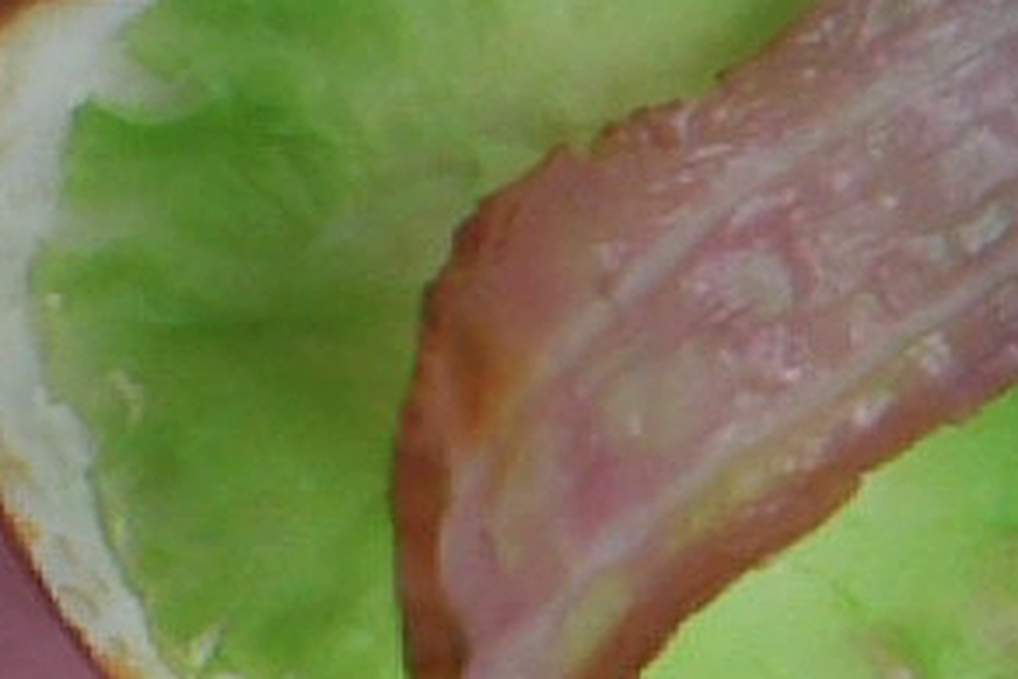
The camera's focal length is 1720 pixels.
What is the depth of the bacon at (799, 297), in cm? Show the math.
Physical size ≈ 3.6 cm
Edges: (656, 110), (911, 443)
Size in the image = √((911 - 656)² + (443 - 110)²) = 419 px
Distance from the camera = focal length × physical size / size in the image = 1720 × 3.6 / 419 = 14.8 cm
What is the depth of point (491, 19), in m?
0.162
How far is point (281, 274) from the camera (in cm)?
16.1
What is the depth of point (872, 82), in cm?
14.7
